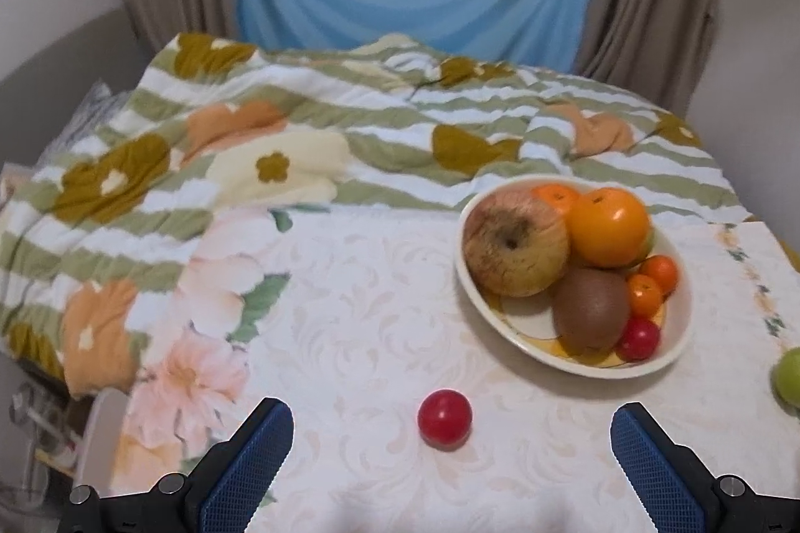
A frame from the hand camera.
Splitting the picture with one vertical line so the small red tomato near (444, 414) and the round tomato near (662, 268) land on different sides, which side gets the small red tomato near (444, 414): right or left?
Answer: left
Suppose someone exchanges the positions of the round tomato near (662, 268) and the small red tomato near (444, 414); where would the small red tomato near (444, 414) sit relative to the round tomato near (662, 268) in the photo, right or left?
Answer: right
